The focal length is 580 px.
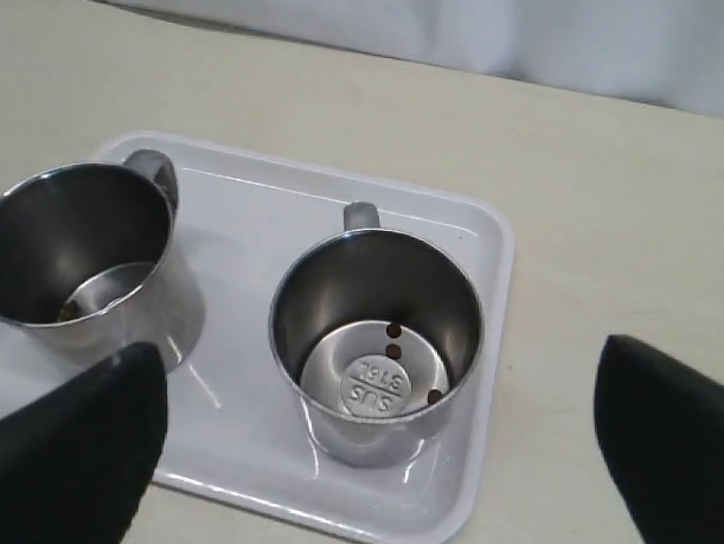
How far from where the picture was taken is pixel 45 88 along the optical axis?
17.71 inches

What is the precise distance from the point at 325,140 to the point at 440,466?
238 mm

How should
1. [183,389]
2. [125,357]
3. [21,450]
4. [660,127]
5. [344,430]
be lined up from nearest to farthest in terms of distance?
[21,450], [125,357], [344,430], [183,389], [660,127]

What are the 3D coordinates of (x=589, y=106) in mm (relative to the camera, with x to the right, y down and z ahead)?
(173, -126, 442)

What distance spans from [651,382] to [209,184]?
341 mm

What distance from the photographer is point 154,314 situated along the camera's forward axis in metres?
0.276

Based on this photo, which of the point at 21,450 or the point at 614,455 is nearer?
the point at 21,450

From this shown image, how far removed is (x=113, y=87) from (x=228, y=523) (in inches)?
13.31

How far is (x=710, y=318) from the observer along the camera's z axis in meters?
0.341

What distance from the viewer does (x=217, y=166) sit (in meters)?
0.400

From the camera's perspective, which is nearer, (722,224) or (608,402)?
(608,402)

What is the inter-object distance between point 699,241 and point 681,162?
0.069 metres

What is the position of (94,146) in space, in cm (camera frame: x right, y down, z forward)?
(-19.0, -8.9, 41.5)

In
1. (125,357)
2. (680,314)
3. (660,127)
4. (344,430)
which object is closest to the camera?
(125,357)

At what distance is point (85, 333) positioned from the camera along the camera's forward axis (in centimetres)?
25.6

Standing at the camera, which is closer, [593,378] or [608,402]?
[608,402]

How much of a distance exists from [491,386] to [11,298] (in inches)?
9.38

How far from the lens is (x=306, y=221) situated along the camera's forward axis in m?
0.377

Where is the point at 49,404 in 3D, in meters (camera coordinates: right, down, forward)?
(-0.046, 0.019, 0.088)

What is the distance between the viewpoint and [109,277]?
33.3 centimetres

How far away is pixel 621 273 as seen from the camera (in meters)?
0.358

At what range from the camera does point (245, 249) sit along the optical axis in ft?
1.195

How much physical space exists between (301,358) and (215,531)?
88 mm
